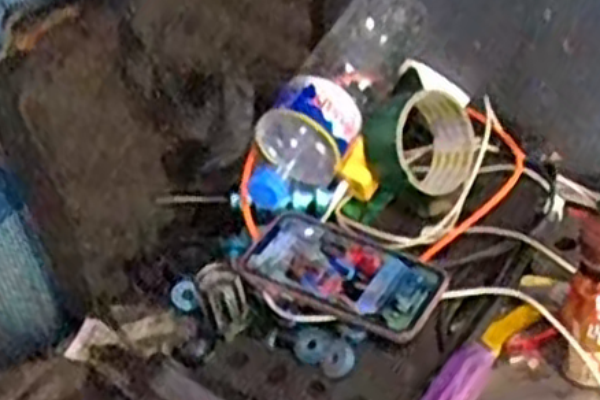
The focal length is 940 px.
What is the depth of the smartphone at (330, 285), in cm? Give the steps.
Edges: (249, 246), (435, 308)
Physical span parallel to the image plane ≈ 15.3 cm
Span in the image = √((435 − 249)² + (308 − 246)²) = 196 px
Depth = focal length × physical span ÷ span in the image = 940 × 15.3 ÷ 196 = 73.4 cm
